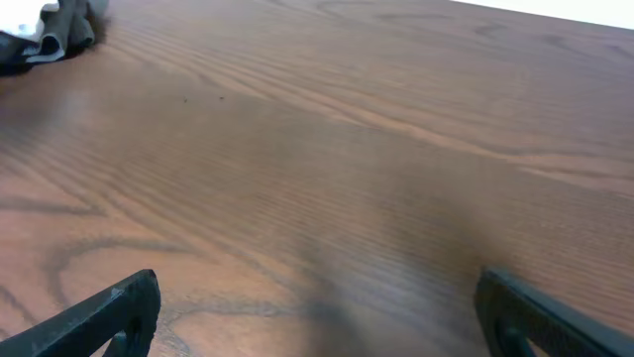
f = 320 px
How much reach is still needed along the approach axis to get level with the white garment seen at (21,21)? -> 12.1 in
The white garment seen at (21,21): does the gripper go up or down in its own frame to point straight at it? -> up
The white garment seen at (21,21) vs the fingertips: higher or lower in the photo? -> higher
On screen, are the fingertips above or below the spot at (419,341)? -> above
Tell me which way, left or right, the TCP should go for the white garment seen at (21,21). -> left
